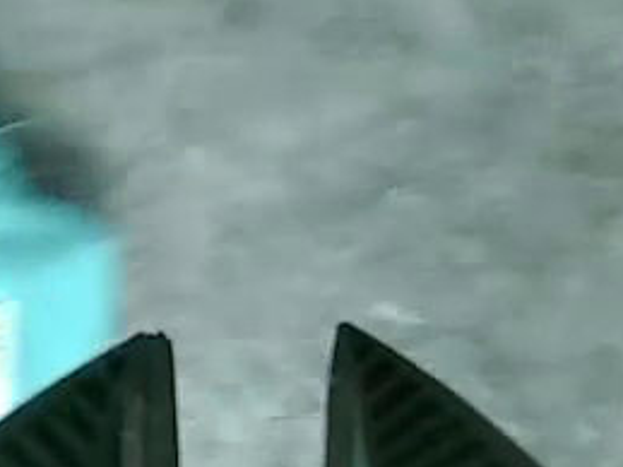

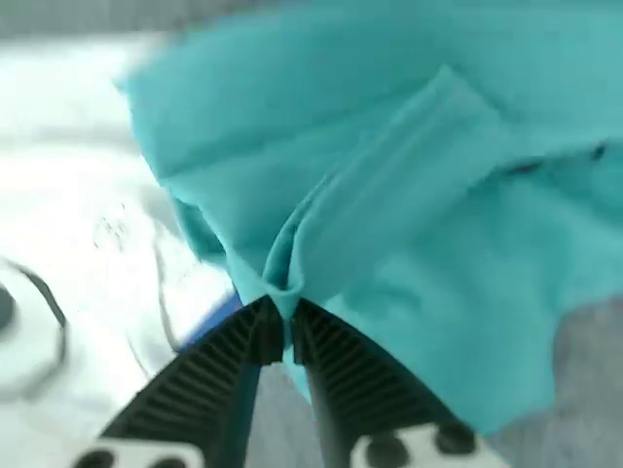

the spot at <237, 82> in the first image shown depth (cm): 16.0
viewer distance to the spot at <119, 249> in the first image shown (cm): 17.3
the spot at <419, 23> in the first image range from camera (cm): 15.9
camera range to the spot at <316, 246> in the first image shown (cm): 17.6
